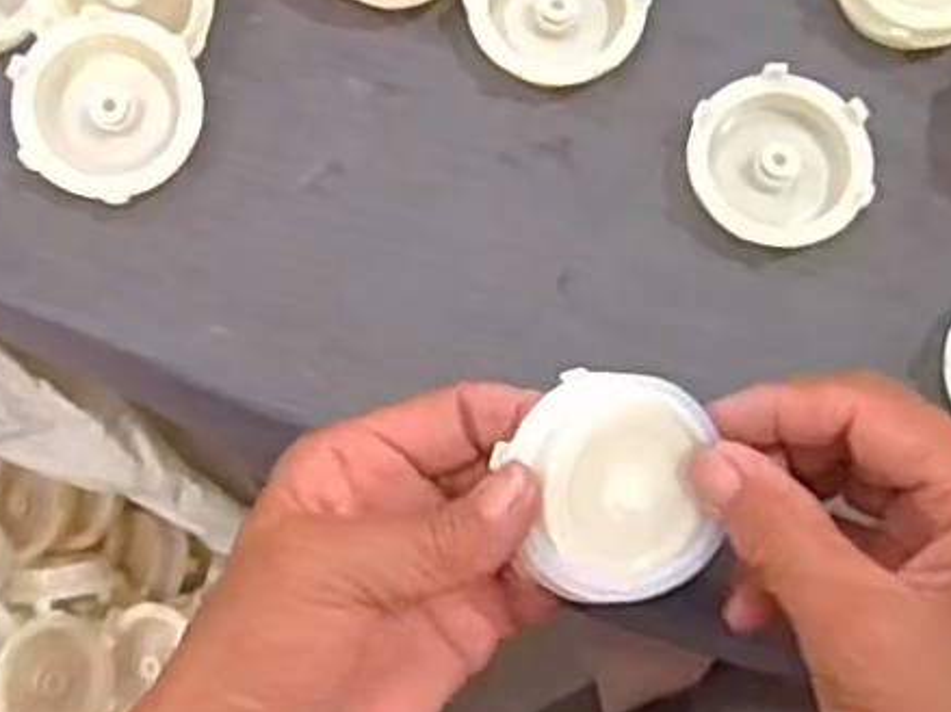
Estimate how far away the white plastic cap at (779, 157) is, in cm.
44.2
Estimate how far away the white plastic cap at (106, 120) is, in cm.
43.5
